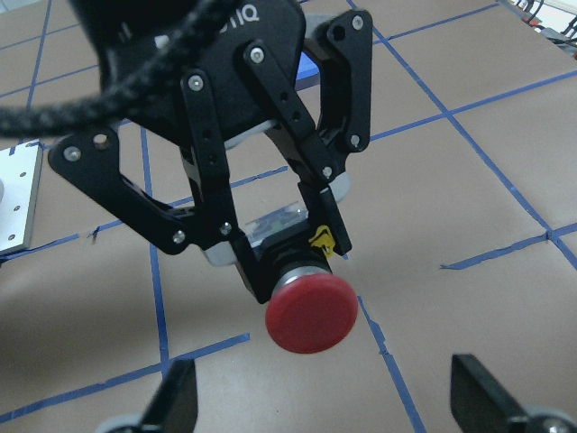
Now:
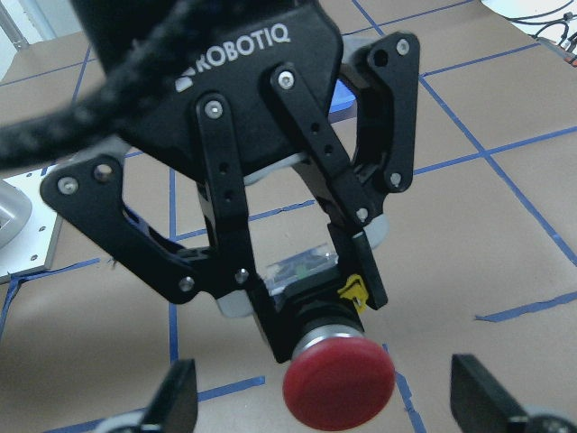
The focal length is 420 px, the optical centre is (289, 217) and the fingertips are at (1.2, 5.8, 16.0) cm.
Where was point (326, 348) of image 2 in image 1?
[300, 284]
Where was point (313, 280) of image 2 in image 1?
[287, 233]
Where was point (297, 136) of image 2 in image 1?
[268, 105]
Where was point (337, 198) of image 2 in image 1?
[305, 159]
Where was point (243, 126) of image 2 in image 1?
[222, 97]
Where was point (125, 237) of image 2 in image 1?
[124, 198]
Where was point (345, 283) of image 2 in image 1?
[315, 233]
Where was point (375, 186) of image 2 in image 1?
[337, 147]
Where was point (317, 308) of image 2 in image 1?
[291, 255]
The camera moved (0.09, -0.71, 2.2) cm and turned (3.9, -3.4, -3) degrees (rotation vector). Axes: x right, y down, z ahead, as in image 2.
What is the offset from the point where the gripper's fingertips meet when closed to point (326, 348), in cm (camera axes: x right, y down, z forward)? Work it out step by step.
Same point in image 1: (300, 284)
Lens distortion: small
With the camera's turn undone = (300, 284) rotated by (-3.9, 3.4, 3) degrees = (321, 315)
Parallax in y = 315 - 348 = -33 px
Pixels from centre = 315 - 217 = 98 px
Depth = (focal length * move down - pixels from centre * move ahead) / parallax = (420 * (-0.71) - 98 * 2.2) / (-33) = (-298.2 - 215.6) / (-33) = -513.8 / (-33) = 15.6 cm
Right of the camera = (x - centre x) * depth / focal length = (326 - 289) * 15.6 / 420 = 1.4 cm
Down from the camera = (y - centre y) * depth / focal length = (348 - 217) * 15.6 / 420 = 4.9 cm
Offset = (right, down, depth) - fingertips = (1.4, 4.9, 15.6) - (1.2, 5.8, 16.0) = (0.2, -0.9, -0.4) cm
Between the fingers? yes
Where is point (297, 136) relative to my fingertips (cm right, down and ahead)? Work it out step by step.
Same point in image 1: (268, 105)
Lens distortion: small
With the camera's turn undone = (268, 105) rotated by (-3.9, 3.4, 3) degrees = (298, 135)
Parallax in x = 298 - 297 = 1 px, too small to triangulate
Depth by eye: about 16.0 cm
Right of the camera = (x - centre x) * depth / focal length = (297 - 289) * 16.0 / 420 = 0.3 cm
Down from the camera = (y - centre y) * depth / focal length = (136 - 217) * 16.0 / 420 = -3.1 cm
Offset = (right, down, depth) - fingertips = (0.3, -3.1, 16.0) - (1.2, 5.8, 16.0) = (-0.9, -8.9, 0.0) cm
Between the fingers? no
